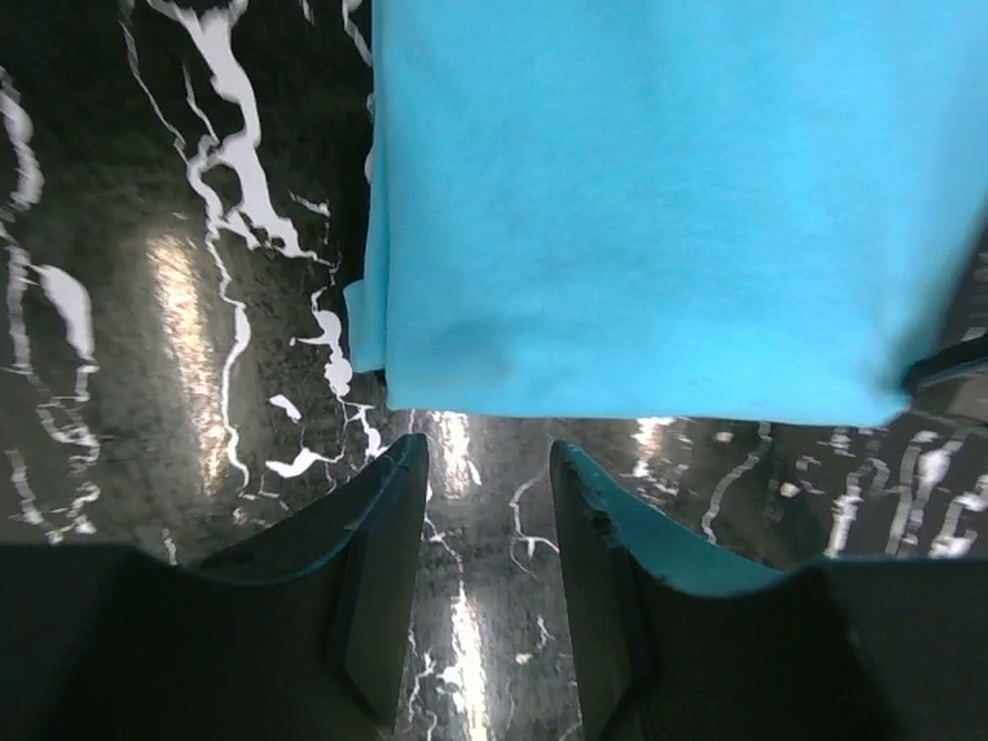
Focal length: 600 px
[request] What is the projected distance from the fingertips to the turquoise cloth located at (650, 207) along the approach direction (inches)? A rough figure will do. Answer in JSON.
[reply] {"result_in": 2}
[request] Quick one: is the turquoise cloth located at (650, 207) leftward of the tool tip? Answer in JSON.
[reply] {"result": false}
